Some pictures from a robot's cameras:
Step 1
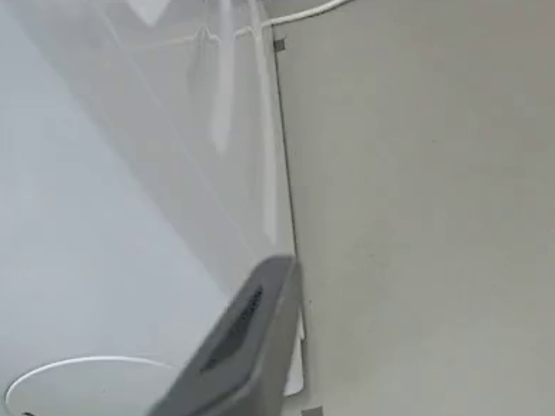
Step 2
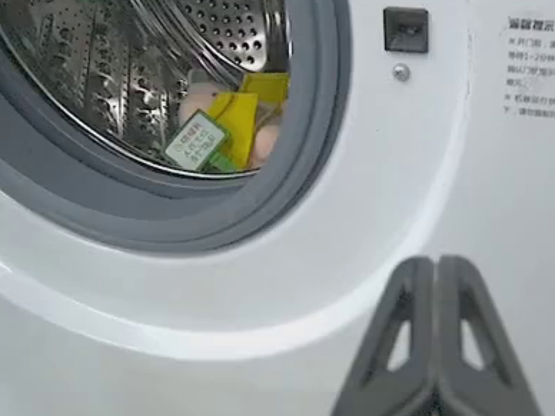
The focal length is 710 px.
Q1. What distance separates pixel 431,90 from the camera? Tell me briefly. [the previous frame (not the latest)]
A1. In camera coordinates, pixel 431,90 has a depth of 26.8 inches.

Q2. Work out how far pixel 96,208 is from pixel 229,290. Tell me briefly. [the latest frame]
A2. The 3D distance between pixel 96,208 and pixel 229,290 comes to 4.4 inches.

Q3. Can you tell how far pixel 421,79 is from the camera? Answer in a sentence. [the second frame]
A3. The distance from the camera to pixel 421,79 comes out to 13.8 inches.

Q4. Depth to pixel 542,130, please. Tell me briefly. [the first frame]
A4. The distance between the lens and pixel 542,130 is 23.8 inches.

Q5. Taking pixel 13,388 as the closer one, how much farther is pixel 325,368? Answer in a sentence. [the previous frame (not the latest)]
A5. How much farther pixel 325,368 is than pixel 13,388 from the camera: 3.5 inches.

